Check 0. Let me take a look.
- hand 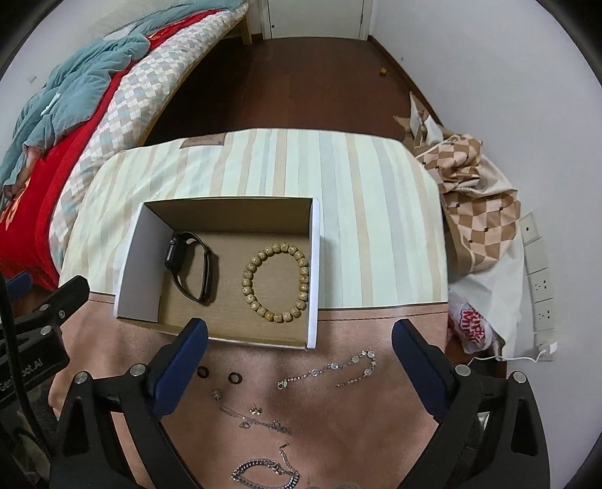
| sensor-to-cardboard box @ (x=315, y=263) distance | 16.9 centimetres |
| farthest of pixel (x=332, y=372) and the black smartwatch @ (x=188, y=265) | The black smartwatch @ (x=188, y=265) |
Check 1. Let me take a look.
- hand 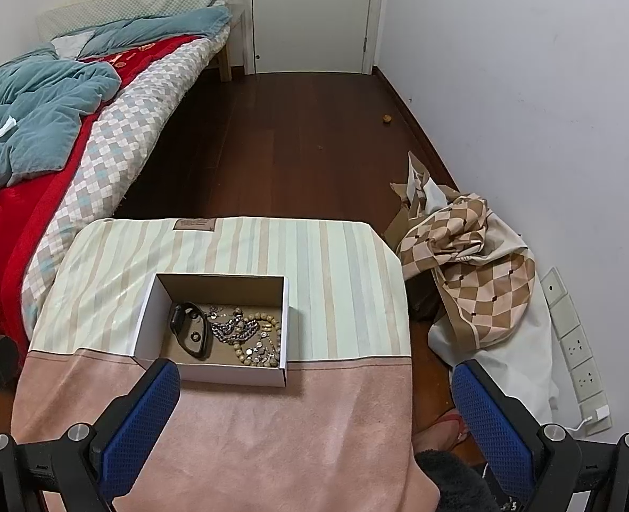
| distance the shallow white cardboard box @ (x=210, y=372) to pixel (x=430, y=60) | 158.3 centimetres |
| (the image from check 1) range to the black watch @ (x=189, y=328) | 42.2 centimetres |
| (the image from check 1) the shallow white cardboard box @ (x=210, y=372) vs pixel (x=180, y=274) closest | The shallow white cardboard box @ (x=210, y=372) |
